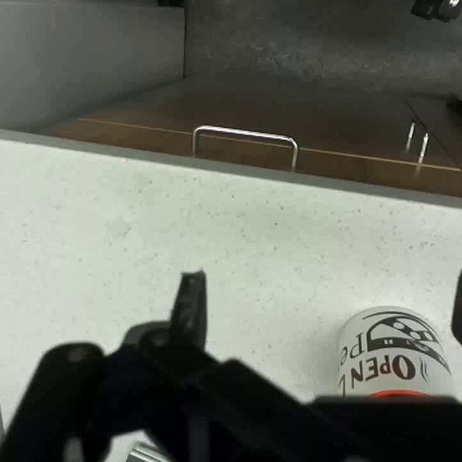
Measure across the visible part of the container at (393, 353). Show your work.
Physical size ≈ 7.6 cm
Edge pixels: (338, 350), (443, 350)
Size in pixels = 443 - 338 = 105 px
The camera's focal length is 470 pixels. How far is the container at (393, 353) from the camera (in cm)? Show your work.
Depth = focal length × physical size / size in pixels = 470 × 7.6 / 105 = 34.0 cm
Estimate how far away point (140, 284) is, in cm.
42.2
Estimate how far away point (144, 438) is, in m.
0.50
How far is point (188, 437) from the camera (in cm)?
10.0
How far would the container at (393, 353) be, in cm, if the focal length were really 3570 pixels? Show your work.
Depth = focal length × physical size / size in pixels = 3570 × 7.6 / 105 = 258.4 cm
